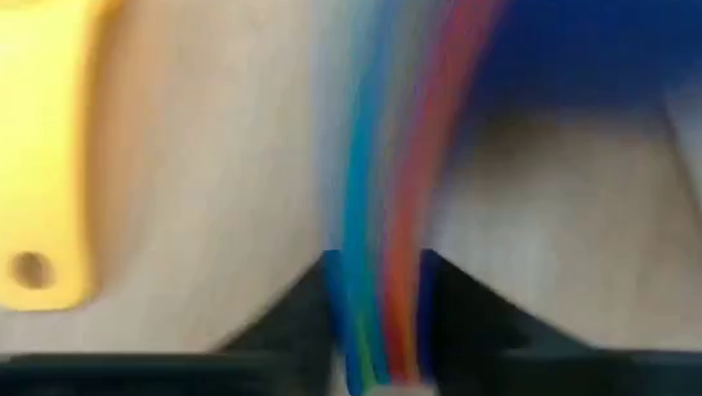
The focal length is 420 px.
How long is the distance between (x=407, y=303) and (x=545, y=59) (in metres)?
0.070

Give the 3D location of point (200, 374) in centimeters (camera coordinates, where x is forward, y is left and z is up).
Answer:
(3.4, 1.3, -1.5)

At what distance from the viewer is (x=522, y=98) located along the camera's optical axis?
0.379 feet

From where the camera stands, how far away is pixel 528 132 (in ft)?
0.386

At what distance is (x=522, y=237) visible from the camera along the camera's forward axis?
0.115 metres

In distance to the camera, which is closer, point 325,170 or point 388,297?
point 388,297

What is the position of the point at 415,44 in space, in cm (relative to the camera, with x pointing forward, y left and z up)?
(11.1, -1.7, 4.1)

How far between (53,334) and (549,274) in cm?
13.5

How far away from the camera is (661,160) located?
118mm

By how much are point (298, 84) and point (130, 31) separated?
5.5 cm

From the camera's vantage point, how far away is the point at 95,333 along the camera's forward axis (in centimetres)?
10.8

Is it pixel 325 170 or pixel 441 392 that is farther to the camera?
pixel 325 170

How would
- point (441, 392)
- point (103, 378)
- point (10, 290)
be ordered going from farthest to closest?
1. point (10, 290)
2. point (441, 392)
3. point (103, 378)

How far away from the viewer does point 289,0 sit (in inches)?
5.05

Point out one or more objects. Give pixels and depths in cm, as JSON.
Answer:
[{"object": "stacked cup handles", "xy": [384, 194], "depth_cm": 9.9}]

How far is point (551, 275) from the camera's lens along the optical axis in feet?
0.375

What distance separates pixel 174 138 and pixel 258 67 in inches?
1.28

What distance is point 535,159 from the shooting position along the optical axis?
118 millimetres
